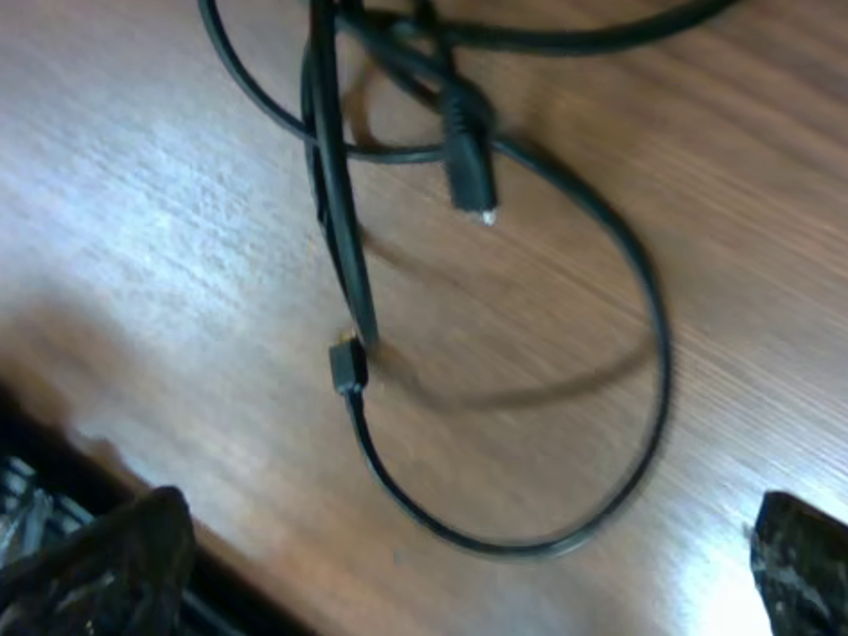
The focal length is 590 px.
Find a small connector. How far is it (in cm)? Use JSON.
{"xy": [345, 353], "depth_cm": 24.5}
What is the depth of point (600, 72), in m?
0.187
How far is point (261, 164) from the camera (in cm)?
24.4
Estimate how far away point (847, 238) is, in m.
0.175
